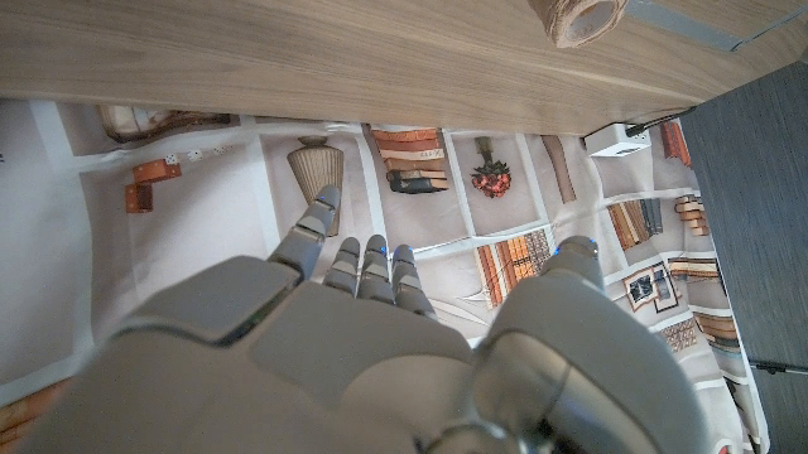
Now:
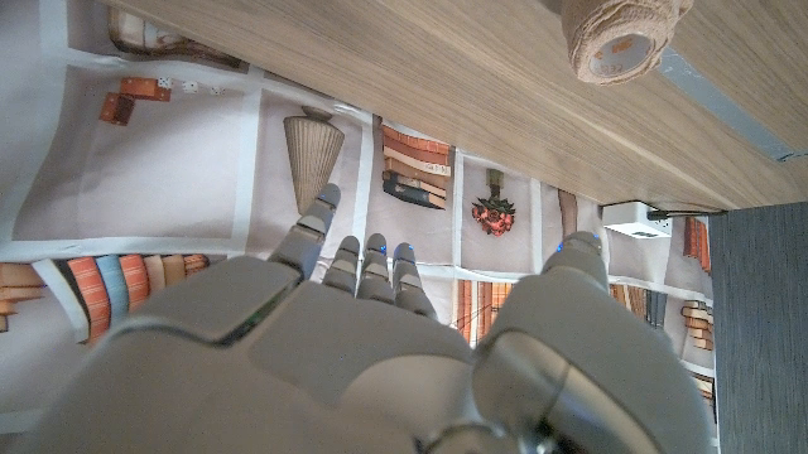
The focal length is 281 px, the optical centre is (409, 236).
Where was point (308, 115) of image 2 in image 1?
[307, 145]
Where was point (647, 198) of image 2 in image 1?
[622, 118]
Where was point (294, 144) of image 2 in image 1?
[302, 175]
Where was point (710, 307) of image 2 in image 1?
[698, 196]
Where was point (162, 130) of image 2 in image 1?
[184, 203]
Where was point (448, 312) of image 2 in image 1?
[477, 278]
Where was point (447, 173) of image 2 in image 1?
[441, 155]
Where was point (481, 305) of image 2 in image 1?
[503, 263]
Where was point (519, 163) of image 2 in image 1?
[502, 124]
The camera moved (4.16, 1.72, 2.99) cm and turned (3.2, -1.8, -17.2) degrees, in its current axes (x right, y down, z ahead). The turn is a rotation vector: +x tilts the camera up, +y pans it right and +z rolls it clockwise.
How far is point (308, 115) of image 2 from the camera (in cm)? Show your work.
Match in image 1: (307, 145)
Lens distortion: small, but non-square pixels can throw off triangulation
Depth: about 37.6 cm
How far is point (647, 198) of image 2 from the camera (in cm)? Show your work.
Match in image 1: (622, 118)
Lens distortion: small, but non-square pixels can throw off triangulation
Depth: about 56.8 cm
